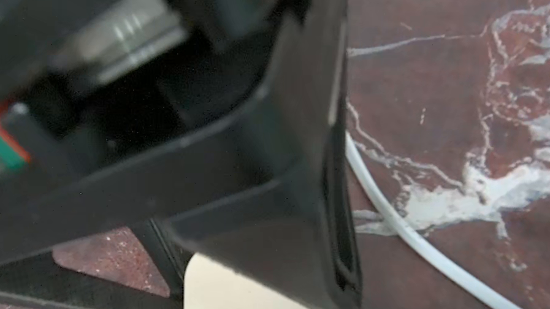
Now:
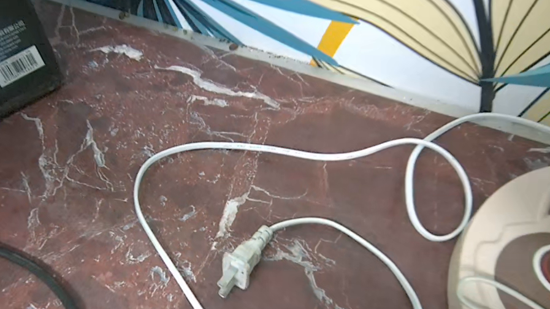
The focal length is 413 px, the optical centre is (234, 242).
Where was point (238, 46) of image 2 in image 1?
out of view
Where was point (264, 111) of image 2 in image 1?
out of view
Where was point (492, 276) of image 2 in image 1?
out of view
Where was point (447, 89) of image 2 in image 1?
out of view
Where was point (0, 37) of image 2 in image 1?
out of view
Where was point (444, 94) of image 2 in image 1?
out of view
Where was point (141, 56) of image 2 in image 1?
out of view
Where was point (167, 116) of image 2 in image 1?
out of view
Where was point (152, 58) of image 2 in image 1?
out of view
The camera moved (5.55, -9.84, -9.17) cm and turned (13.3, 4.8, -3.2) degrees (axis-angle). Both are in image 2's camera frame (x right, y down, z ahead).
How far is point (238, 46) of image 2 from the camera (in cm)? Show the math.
Match in image 1: out of view, so can't triangulate
Depth ≈ 42.6 cm
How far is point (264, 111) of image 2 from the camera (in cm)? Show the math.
Match in image 1: out of view, so can't triangulate
Depth ≈ 37.1 cm
